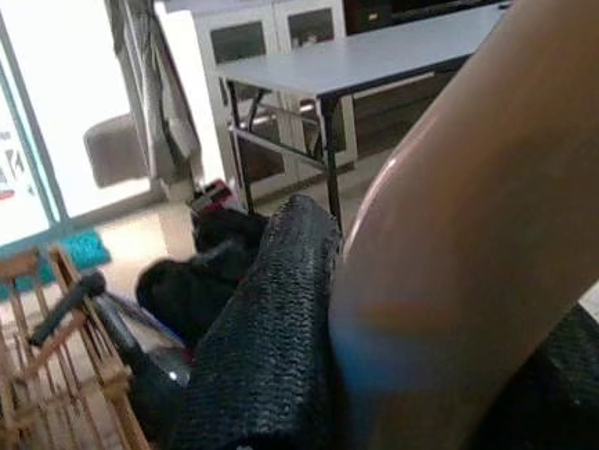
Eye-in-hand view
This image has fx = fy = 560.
(1) Range to the point at (36, 285)? (in mm) A rough figure will do. Don't use digits.
Solution: One thousand two hundred six millimetres.
(2) Distance from camera to the point at (399, 320): does it exceed 100 millimetres? Return a boolean.
Solution: False
(3) Could you check which is nearer to the camera, the point at (18, 306) or the point at (85, 388)?
Solution: The point at (85, 388).
(4) depth of the point at (93, 279)
(in mm) A rough figure will do. Don't use digits.
Solution: One thousand one hundred sixty-six millimetres.
